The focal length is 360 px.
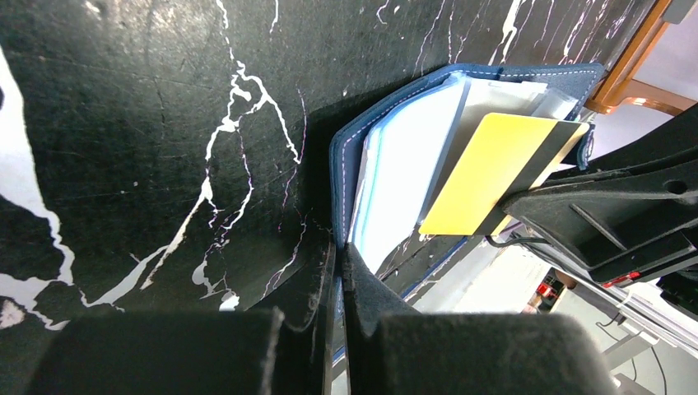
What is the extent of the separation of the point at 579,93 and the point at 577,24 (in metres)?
0.133

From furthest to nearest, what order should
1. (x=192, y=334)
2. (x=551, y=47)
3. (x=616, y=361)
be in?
(x=616, y=361) → (x=551, y=47) → (x=192, y=334)

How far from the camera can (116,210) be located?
0.079m

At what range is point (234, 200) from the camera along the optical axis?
0.343 ft

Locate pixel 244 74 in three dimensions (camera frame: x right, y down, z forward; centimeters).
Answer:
(-2.3, -3.0, 8.3)

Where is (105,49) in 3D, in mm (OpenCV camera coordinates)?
(-41, -26, 61)

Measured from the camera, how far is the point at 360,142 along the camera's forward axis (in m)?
0.119

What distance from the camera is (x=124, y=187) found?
77 mm

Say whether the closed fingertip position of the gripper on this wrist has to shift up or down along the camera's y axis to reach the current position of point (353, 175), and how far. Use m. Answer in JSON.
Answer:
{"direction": "up", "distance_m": 0.026}

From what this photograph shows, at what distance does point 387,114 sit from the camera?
123 millimetres

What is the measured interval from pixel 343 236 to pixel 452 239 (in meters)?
0.273

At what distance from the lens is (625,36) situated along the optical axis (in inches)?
17.11

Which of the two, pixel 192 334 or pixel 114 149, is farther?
pixel 114 149

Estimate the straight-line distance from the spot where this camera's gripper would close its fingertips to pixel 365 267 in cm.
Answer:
4.2

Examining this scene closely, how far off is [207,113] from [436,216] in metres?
0.146

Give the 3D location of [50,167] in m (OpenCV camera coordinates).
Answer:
(-0.054, -0.006, 0.065)

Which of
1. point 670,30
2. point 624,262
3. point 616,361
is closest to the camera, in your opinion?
point 624,262

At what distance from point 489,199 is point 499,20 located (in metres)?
0.088

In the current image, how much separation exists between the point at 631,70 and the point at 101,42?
67.1 centimetres

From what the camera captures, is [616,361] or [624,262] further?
[616,361]

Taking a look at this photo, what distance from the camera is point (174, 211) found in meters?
0.091

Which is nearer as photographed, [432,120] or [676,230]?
[432,120]

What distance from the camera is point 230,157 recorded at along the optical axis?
95mm

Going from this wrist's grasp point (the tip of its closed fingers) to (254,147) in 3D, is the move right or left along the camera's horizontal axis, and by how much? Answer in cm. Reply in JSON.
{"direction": "left", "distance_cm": 2.2}

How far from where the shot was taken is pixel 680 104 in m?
0.465

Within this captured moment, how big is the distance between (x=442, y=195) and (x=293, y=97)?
11.0cm

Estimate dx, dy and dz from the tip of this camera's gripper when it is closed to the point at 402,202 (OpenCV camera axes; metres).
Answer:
(0.030, -0.017, 0.015)
